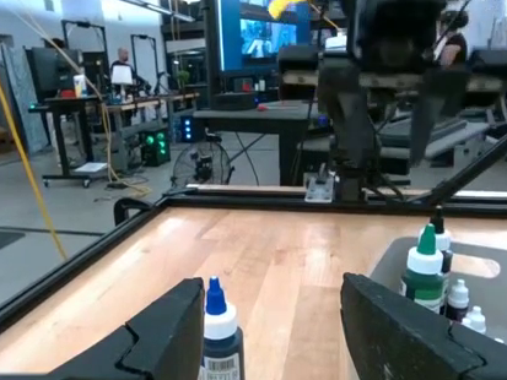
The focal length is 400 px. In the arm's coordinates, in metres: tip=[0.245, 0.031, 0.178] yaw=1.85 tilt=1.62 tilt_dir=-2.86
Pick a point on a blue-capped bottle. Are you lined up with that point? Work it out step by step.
Blue-capped bottle: pixel (222, 372)
Spot straight below the gripper: below the image
Offset right in the image ≈ -0.023 m
Offset up in the image ≈ 0.135 m
Image right, in the arm's axes = (cos(yaw), sin(yaw)) = (cos(1.85), sin(1.85)) = (-0.276, 0.961)
Image up, in the arm's axes = (-sin(yaw), cos(yaw)) = (-0.961, -0.276)
Move = offset right * image right + offset up * image up = -0.023 * (-0.276, 0.961) + 0.135 * (-0.961, -0.276) = (-0.123, -0.059) m
Goal = tip + move = (0.245, 0.031) + (-0.123, -0.059) = (0.122, -0.028) m
Length of the move = sqrt((-0.123)^2 + (-0.059)^2) = 0.136 m
Lined up (within 0.02 m)? 0.136 >= 0.02, so no
